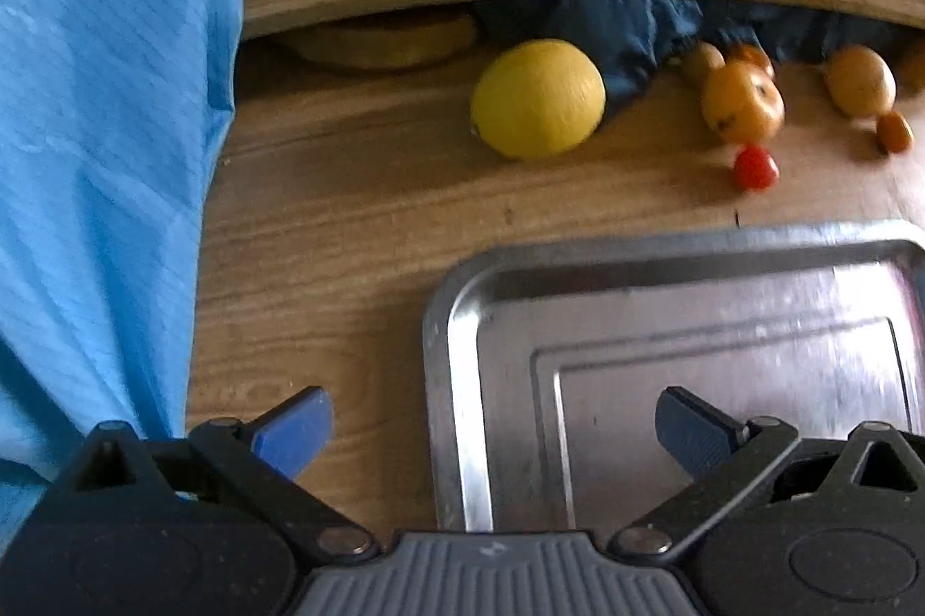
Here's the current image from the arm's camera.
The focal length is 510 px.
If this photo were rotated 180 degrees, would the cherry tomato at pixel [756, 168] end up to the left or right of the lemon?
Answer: Left.
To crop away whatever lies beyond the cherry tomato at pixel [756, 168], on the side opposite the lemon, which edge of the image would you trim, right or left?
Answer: Right.
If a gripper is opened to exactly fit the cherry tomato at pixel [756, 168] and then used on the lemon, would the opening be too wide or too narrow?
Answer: Too narrow.
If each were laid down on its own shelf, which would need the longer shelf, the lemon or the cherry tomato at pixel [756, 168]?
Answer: The lemon.
